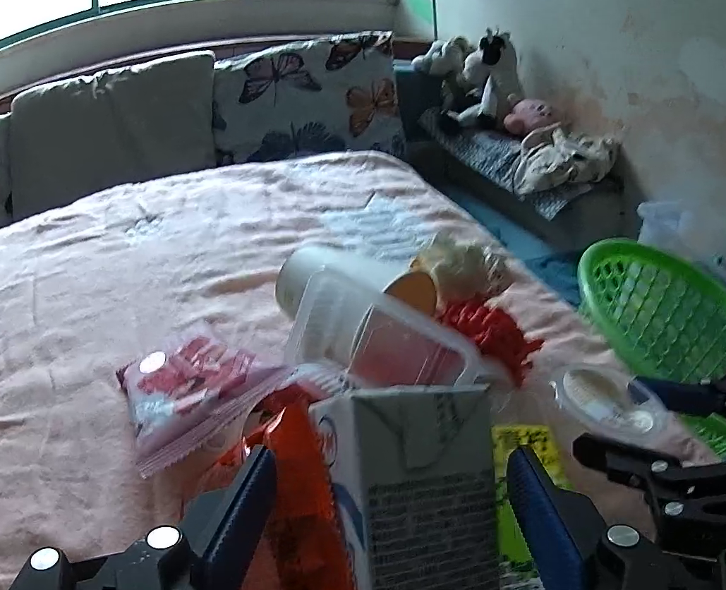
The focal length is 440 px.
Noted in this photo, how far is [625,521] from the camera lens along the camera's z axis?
7.15 inches

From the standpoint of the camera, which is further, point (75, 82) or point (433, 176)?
point (433, 176)

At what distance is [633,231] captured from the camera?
3.323 ft

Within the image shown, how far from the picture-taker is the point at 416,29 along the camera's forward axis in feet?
5.351

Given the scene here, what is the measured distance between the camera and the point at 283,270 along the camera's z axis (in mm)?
278

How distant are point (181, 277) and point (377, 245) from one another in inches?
6.87

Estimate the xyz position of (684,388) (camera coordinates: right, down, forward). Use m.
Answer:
(0.181, 0.048, 0.192)

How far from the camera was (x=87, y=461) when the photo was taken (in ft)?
0.646

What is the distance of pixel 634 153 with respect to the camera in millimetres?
959

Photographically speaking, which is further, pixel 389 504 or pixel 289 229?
pixel 289 229

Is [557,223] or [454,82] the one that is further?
[454,82]

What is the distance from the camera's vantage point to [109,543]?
0.529 feet

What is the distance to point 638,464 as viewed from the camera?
14.8 centimetres

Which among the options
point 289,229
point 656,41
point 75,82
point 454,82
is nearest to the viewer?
point 289,229

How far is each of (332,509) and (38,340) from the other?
0.303 m

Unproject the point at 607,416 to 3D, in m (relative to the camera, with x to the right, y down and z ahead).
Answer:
(0.121, 0.058, 0.185)

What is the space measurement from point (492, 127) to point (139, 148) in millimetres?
990

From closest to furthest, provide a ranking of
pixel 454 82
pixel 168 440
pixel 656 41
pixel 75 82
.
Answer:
pixel 168 440 → pixel 656 41 → pixel 75 82 → pixel 454 82

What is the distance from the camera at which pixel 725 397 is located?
170 mm

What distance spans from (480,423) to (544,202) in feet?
3.360

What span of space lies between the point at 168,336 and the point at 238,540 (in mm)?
234

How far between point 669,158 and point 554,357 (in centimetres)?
94.4

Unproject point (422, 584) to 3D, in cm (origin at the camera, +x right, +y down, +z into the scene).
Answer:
(1.4, 7.1, 8.9)
